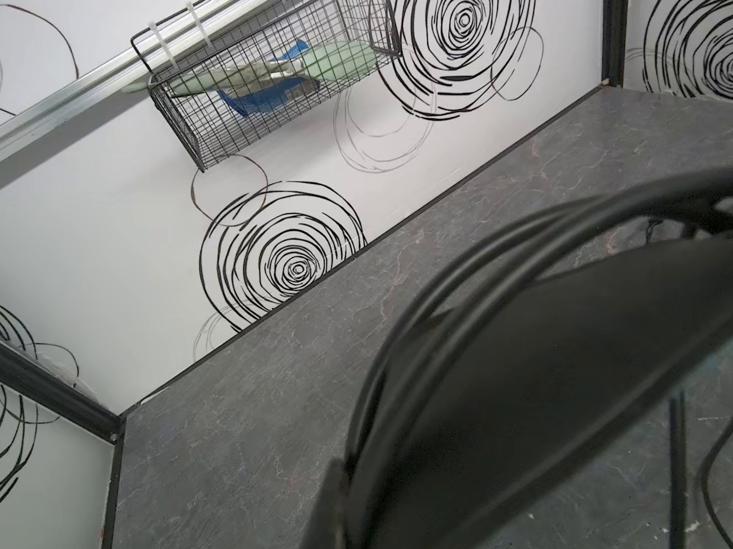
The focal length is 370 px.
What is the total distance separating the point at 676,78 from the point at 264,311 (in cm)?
89.0

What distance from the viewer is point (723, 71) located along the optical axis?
631 millimetres

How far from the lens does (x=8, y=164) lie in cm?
47.4

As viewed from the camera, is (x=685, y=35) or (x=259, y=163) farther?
(x=685, y=35)

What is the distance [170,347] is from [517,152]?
75.2 cm

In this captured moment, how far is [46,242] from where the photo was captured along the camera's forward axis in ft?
1.760

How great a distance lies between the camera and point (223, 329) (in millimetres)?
717

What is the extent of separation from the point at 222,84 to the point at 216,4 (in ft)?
0.539

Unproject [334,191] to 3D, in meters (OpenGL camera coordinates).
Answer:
(-0.061, 0.145, -0.683)

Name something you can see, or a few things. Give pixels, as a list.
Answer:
- headband (549, 363)

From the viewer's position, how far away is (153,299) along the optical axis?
0.642m

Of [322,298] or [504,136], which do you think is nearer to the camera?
[322,298]

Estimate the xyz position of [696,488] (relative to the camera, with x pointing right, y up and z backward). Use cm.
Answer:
(27.8, -16.8, -32.3)

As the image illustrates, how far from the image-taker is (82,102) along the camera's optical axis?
0.438 m

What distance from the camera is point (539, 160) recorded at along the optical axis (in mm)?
685

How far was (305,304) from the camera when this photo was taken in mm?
671

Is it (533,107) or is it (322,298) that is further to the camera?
(533,107)

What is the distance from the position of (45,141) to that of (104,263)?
0.598ft
